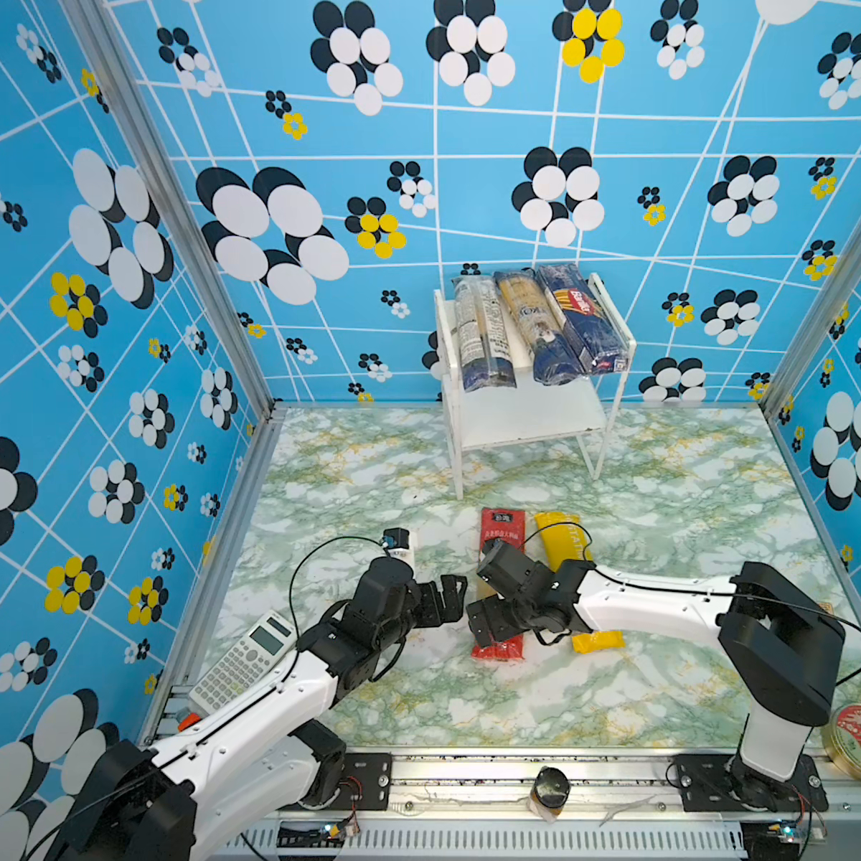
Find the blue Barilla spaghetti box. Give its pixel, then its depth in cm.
(582, 312), 83.1 cm
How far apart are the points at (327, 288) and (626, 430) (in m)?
0.698
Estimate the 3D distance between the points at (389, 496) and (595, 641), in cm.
48.3
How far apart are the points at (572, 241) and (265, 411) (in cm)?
78.8
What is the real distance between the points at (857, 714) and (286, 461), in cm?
109.3
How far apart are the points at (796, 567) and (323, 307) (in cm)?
103.4
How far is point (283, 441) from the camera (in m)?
1.164
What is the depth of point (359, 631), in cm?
64.6
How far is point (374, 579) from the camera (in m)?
0.639
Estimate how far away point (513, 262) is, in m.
0.998
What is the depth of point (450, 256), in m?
0.992
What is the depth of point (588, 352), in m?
0.795
